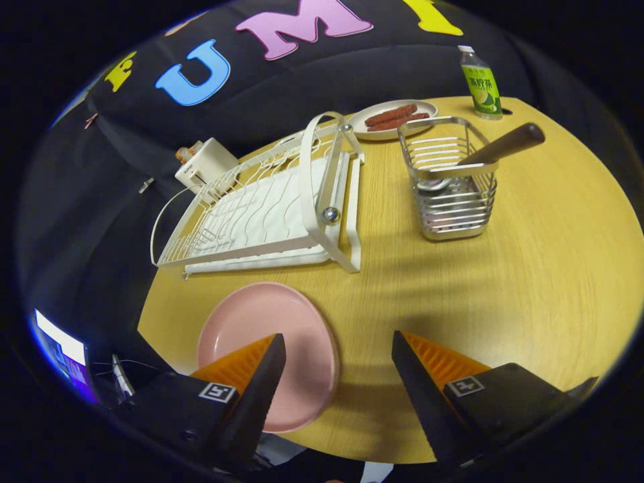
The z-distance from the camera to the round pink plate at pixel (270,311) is 9.6 inches.
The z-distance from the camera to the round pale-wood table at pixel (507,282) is 5.3 inches.
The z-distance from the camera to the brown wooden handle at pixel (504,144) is 3.4 inches.
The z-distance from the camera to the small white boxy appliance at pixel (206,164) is 19.9 inches.
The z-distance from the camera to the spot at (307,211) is 6.6 inches.
